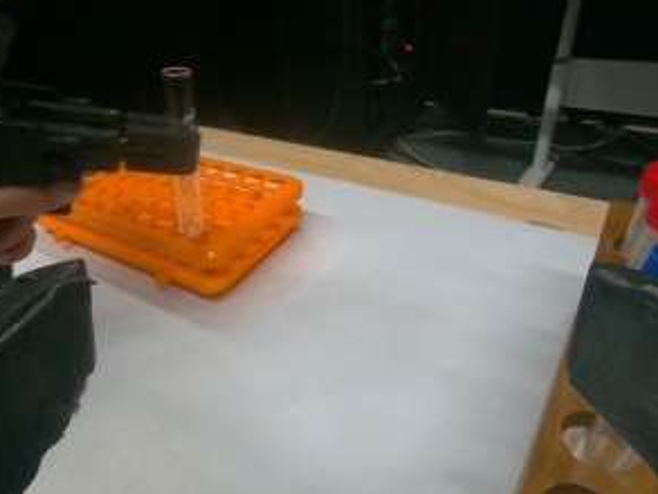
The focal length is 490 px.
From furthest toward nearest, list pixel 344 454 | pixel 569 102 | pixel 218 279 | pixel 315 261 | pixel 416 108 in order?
pixel 416 108, pixel 569 102, pixel 315 261, pixel 218 279, pixel 344 454

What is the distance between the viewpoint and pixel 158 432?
269 millimetres

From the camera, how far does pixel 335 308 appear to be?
0.348m

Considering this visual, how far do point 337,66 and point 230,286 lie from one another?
1.318 metres

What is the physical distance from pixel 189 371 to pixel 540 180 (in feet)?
5.287

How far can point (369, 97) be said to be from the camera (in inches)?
69.87

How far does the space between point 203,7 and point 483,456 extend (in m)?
1.603

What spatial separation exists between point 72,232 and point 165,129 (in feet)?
0.699

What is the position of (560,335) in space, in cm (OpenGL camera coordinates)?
(14.3, -5.5, -31.8)

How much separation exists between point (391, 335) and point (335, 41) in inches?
53.70

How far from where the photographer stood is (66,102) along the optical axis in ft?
0.844

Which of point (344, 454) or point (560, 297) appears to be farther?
point (560, 297)

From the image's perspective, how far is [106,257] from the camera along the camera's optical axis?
16.22 inches

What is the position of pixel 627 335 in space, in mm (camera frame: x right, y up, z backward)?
(44, -13, -77)

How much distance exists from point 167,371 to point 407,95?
1.932 m

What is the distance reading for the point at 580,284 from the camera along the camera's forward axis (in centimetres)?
35.7

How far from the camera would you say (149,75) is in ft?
4.744

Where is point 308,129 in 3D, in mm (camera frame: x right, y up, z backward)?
(-74, 405, -1684)

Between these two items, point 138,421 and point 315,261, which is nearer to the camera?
point 138,421

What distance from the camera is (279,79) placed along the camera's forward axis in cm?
160.1

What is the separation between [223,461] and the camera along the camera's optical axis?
0.833 feet

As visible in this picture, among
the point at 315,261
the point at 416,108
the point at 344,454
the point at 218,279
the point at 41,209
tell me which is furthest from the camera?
the point at 416,108

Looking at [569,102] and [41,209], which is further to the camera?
[569,102]
